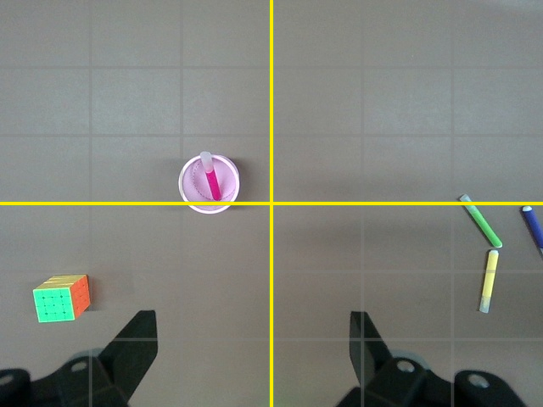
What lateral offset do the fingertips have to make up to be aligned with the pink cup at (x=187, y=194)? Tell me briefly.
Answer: For the pink cup at (x=187, y=194): 12 cm left.
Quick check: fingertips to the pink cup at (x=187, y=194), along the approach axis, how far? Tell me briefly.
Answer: Around 35 cm to go.
